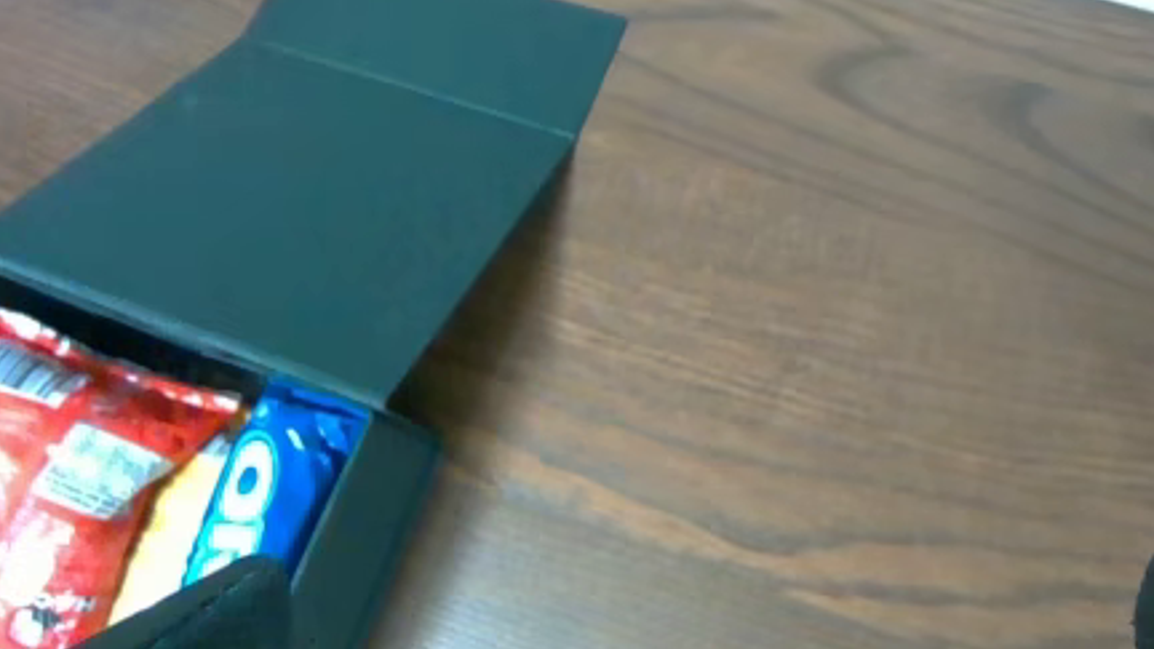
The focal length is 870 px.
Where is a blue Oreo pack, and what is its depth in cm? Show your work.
Position in the image: (292, 450)
Endpoints: (225, 473), (315, 519)
Apparent size = sqrt((315 - 225)^2 + (519 - 473)^2) = 101 px
True size ≈ 3.9 cm
Depth = focal length * true size / apparent size = 870 * 3.9 / 101 = 33.6 cm
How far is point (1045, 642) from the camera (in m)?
0.376
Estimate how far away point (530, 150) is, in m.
0.442
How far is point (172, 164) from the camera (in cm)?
40.3
